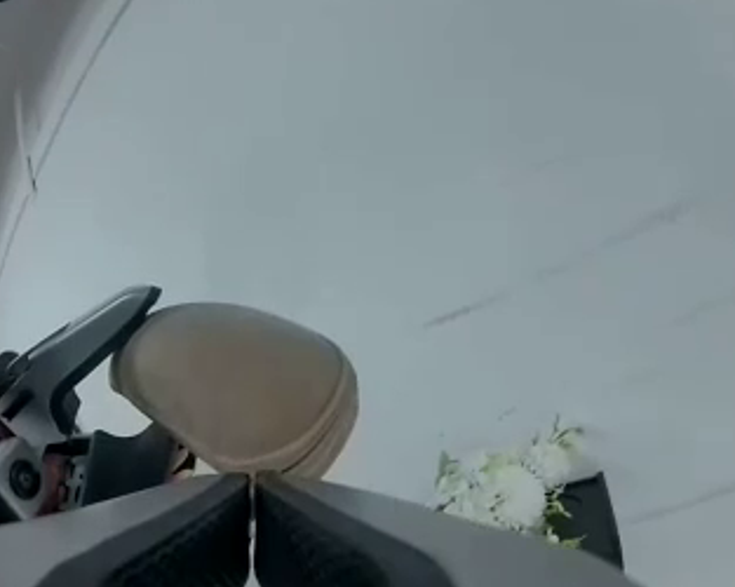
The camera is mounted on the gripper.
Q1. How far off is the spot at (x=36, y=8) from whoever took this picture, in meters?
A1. 1.083 meters

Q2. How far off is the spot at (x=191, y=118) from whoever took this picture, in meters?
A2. 0.619 meters

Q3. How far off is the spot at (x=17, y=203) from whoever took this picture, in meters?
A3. 1.202 meters

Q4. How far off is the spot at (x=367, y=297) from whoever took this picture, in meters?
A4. 0.491 meters

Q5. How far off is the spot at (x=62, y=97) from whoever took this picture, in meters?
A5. 0.913 meters

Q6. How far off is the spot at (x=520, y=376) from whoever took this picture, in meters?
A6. 0.415 meters

